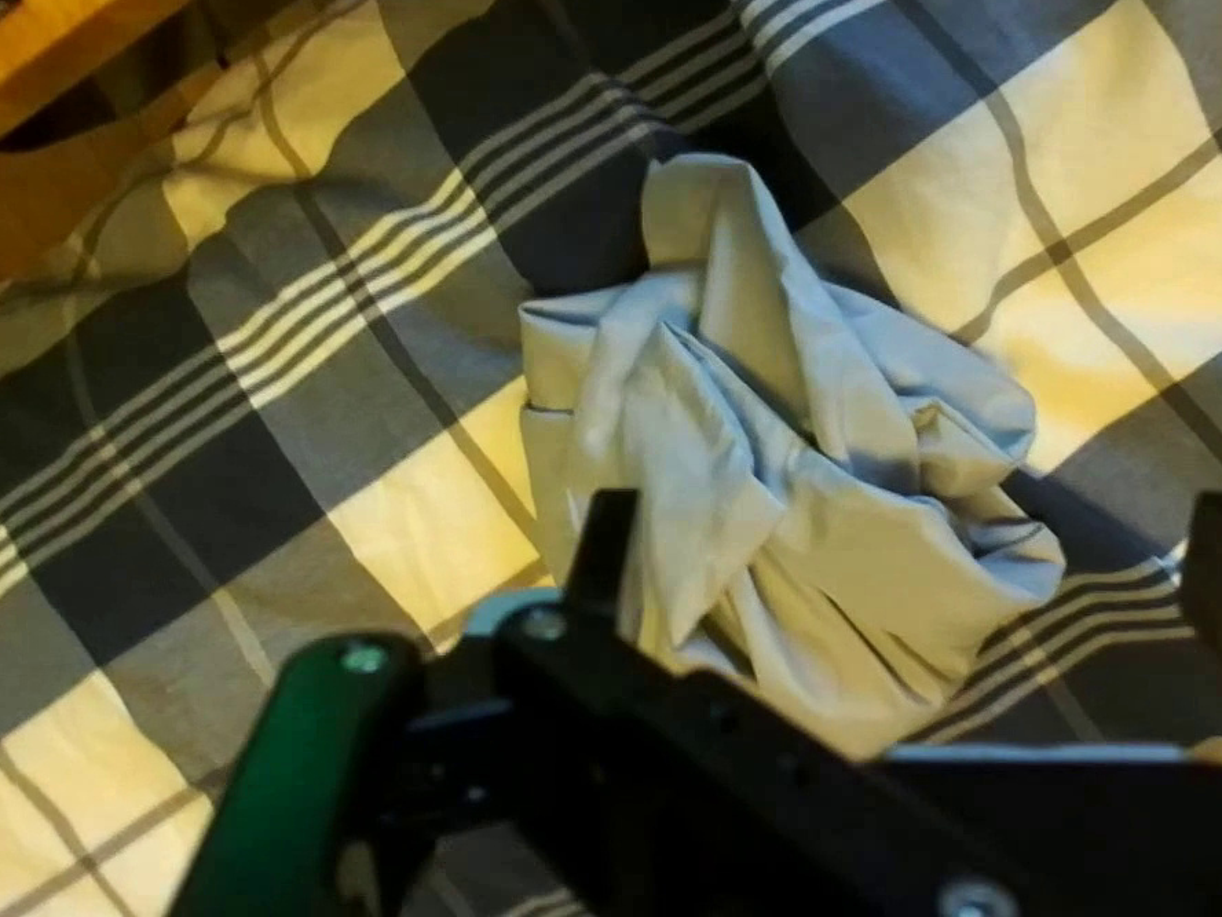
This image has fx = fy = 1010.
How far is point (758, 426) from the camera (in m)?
0.383
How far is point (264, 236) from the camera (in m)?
0.485
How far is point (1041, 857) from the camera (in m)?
0.084
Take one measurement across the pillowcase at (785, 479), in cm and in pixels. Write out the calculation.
Actual span ≈ 22.7 cm
Edge pixels: (559, 298), (984, 639)
Apparent span = √((984 − 559)² + (639 − 298)²) = 545 px
